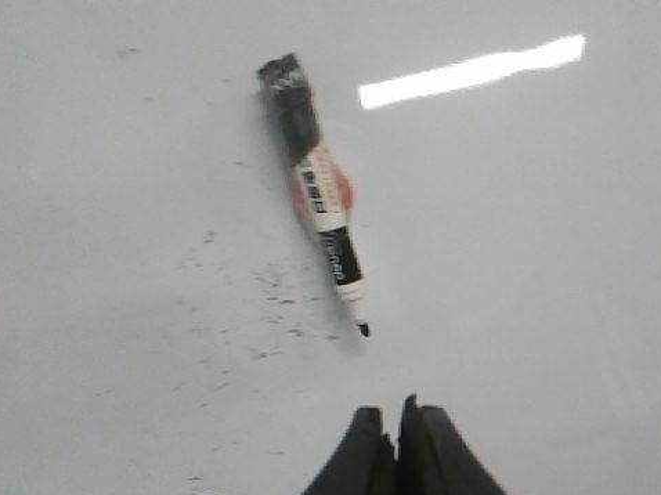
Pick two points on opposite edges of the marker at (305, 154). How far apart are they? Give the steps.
Physical size ≈ 11.9 cm
Endpoints: (269, 63), (364, 302)
Size in the image = sqrt((364 - 269)^2 + (302 - 63)^2) = 257 px
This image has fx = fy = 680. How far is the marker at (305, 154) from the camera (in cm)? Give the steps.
Depth = focal length * physical size / size in the image = 680 * 11.9 / 257 = 31.5 cm
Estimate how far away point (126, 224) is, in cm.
34.0
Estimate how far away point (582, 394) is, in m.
0.39
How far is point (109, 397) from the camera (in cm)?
36.1
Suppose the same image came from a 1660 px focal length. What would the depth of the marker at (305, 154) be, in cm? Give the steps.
Depth = focal length * physical size / size in the image = 1660 * 11.9 / 257 = 76.9 cm
